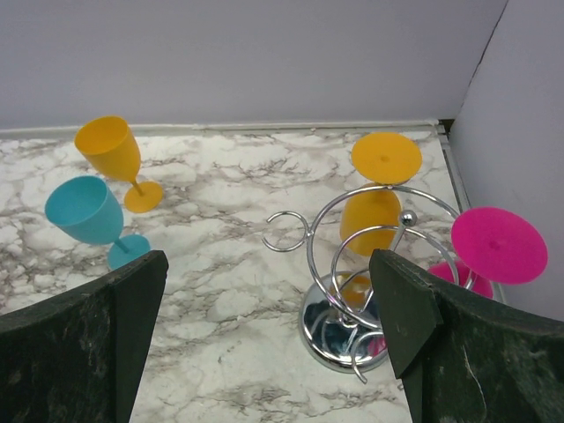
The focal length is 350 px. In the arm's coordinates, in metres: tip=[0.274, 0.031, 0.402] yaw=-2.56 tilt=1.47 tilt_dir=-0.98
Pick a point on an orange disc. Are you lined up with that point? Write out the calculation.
Orange disc: at (386, 158)
Going straight down, the gripper lands at: (294, 383)
Offset right in the picture ≈ 0.112 m
Offset up in the picture ≈ 0.188 m
Picture right, in the arm's axes = (cos(yaw), sin(yaw)) = (cos(-2.56), sin(-2.56)) = (-0.836, -0.549)
Picture up, in the arm's axes = (-sin(yaw), cos(yaw)) = (0.549, -0.836)
Move = offset right × picture right + offset up × picture up = 0.112 × (-0.836, -0.549) + 0.188 × (0.549, -0.836) = (0.010, -0.219) m
New position = tip + move = (0.274, 0.031) + (0.010, -0.219) = (0.284, -0.188) m
Length of the move = √(0.010² + (-0.219)²) = 0.219 m
Lined up (within 0.02 m)? 0.219 ≥ 0.02, so no
